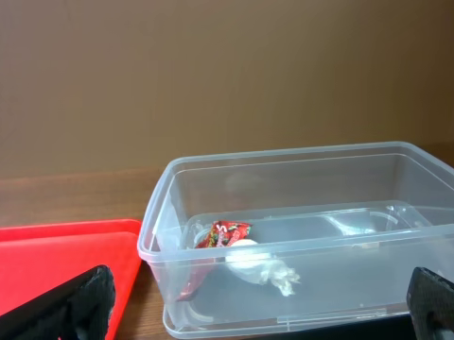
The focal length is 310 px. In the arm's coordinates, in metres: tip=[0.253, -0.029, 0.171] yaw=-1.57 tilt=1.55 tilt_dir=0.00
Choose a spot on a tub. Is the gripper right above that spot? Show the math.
Tub: pixel (339, 170)
Where the gripper would land: below the image
Offset right in the image ≈ 0.097 m
Offset up in the image ≈ 0.293 m
Image right, in the arm's axes = (cos(yaw), sin(yaw)) = (cos(-1.57), sin(-1.57)) = (0.001, -1.000)
Image up, in the arm's axes = (-sin(yaw), cos(yaw)) = (1.000, 0.001)
Move = offset right × image right + offset up × image up = 0.097 × (0.001, -1.000) + 0.293 × (1.000, 0.001) = (0.293, -0.097) m
Goal = tip + move = (0.253, -0.029) + (0.293, -0.097) = (0.546, -0.126) m
Length of the move = √(0.293² + (-0.097)²) = 0.309 m
Lined up (within 0.02 m)? 0.309 ≥ 0.02, so no
